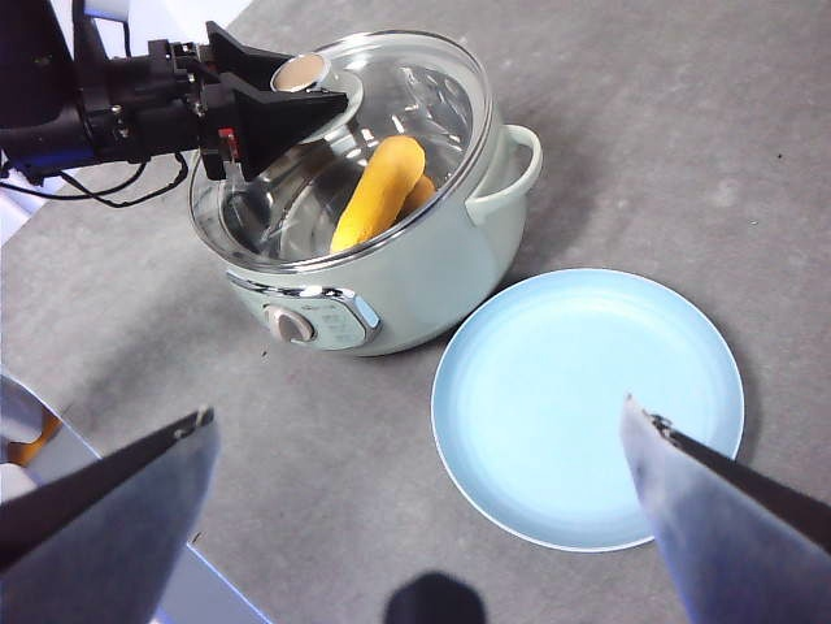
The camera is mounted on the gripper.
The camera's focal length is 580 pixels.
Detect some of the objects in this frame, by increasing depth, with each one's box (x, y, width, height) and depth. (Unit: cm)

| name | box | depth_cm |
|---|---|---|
| white electric cooking pot | [191, 31, 350, 324] | 39.4 |
| light blue plate | [432, 269, 312, 282] | 41.7 |
| yellow vegetable | [330, 135, 95, 119] | 47.9 |
| yellow vegetable | [397, 174, 39, 46] | 50.7 |

